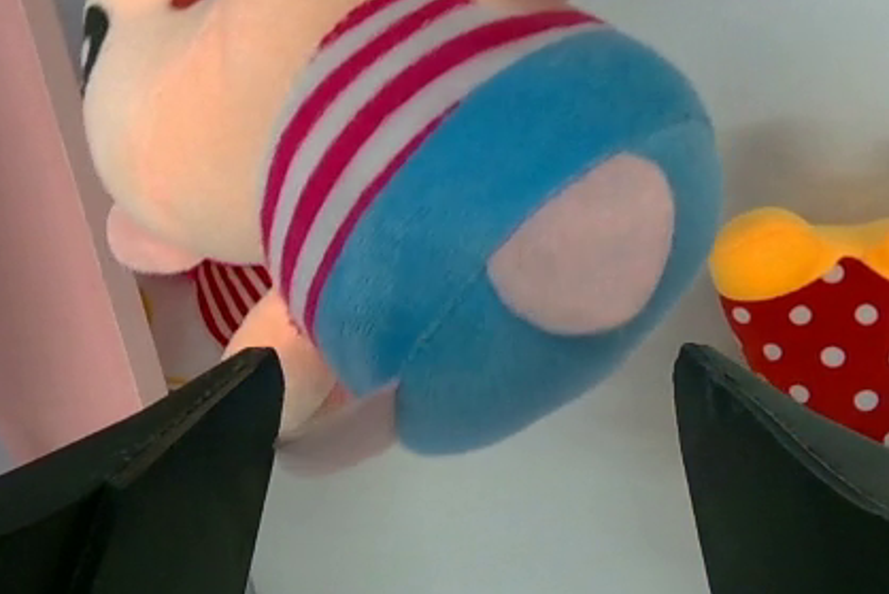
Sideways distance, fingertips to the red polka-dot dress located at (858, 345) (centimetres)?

14.4 centimeters to the right

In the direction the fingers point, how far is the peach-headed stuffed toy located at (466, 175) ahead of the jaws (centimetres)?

1.6 centimeters

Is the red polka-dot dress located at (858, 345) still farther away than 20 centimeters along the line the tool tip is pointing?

No

